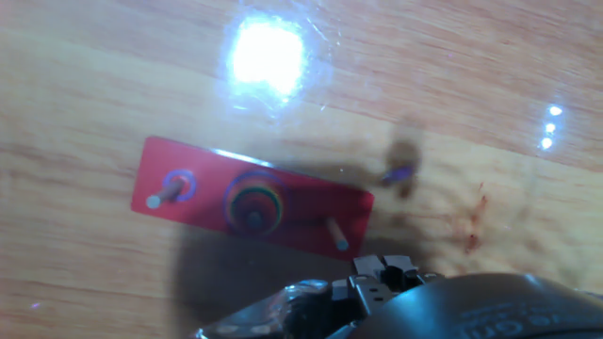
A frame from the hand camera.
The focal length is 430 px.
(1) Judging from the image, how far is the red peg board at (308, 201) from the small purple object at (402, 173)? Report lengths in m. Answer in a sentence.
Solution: The straight-line distance between the red peg board at (308, 201) and the small purple object at (402, 173) is 0.079 metres.
